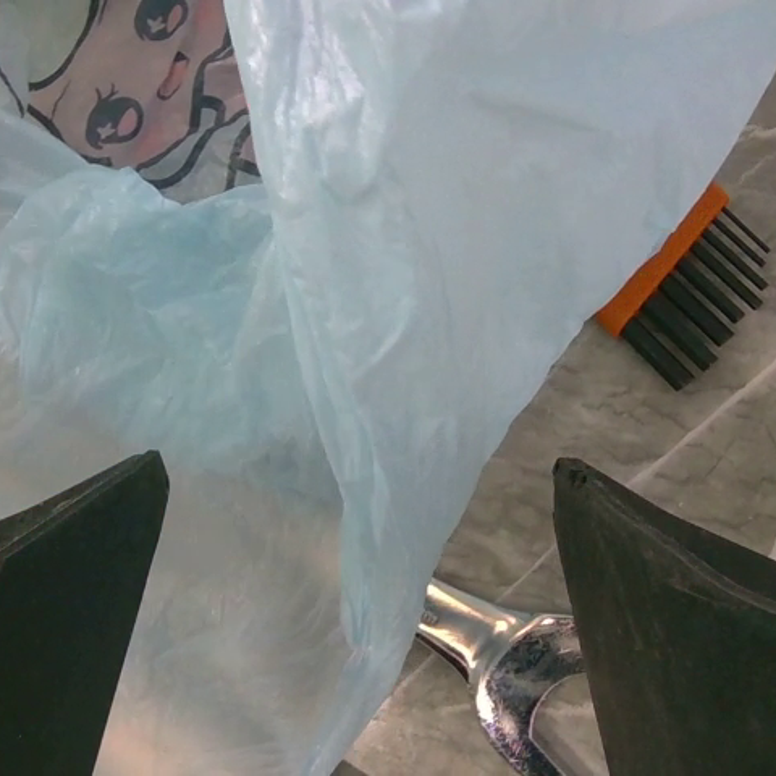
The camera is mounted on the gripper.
<question>Forward distance along the gripper's pointing direction, fingertips to the light-blue plastic bag located at (x=168, y=291)?
A: 4.7 cm B: 10.3 cm</question>
<answer>A</answer>
<question>Should the TCP slide left or right to align with the light-blue plastic bag located at (x=168, y=291)?
A: left B: right</question>
<answer>A</answer>
